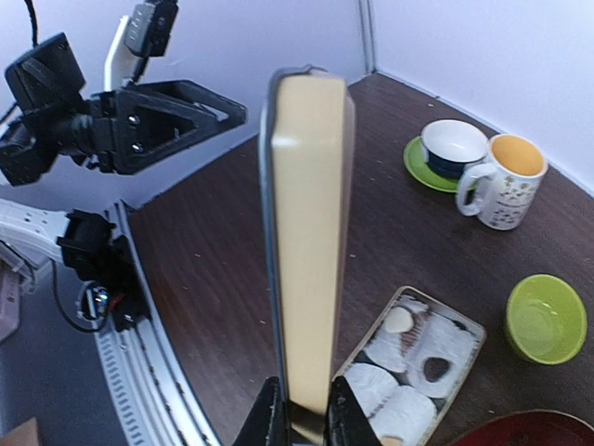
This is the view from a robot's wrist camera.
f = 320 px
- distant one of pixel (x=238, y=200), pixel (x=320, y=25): Pixel (x=320, y=25)
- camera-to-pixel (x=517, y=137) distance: 36.2 centimetres
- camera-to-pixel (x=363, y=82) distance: 73.1 centimetres
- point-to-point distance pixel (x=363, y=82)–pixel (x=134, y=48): 64.1 centimetres
